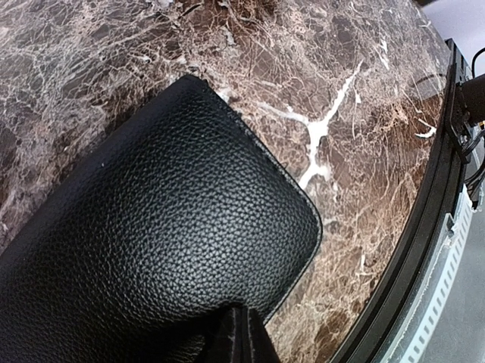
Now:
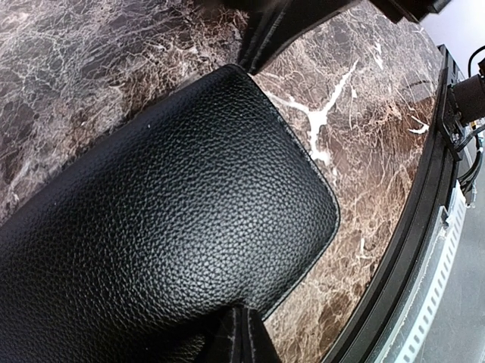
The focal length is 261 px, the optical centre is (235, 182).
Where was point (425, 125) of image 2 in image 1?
[432, 128]
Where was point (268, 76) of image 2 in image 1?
[264, 85]
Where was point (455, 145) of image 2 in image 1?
[463, 148]
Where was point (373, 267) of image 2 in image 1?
[373, 283]
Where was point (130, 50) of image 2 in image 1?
[113, 63]
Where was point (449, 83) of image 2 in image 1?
[457, 81]
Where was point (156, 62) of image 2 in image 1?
[141, 76]
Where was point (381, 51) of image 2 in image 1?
[387, 49]
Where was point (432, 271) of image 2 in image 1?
[435, 282]
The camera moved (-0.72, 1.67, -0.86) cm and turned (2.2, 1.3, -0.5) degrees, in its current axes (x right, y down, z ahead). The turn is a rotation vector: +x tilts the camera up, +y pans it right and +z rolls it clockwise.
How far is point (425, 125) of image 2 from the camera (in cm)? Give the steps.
Match in image 1: (432, 128)
Lens distortion: too large to triangulate
Estimated depth ≈ 24.0 cm
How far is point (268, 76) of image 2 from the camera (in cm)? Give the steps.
Match in image 1: (264, 85)
Lens distortion: too large to triangulate
Estimated depth ≈ 16.2 cm
